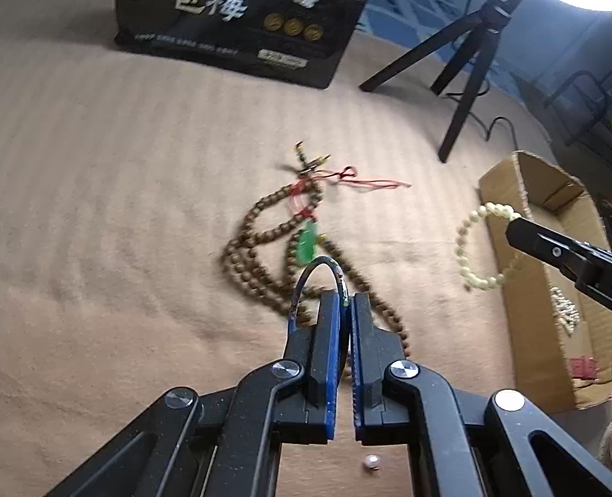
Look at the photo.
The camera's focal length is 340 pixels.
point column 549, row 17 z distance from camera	1188 millimetres
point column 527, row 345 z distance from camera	238 millimetres
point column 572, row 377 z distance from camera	199 millimetres
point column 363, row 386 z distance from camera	79 millimetres
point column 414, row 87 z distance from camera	394 millimetres
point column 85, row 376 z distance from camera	157 millimetres
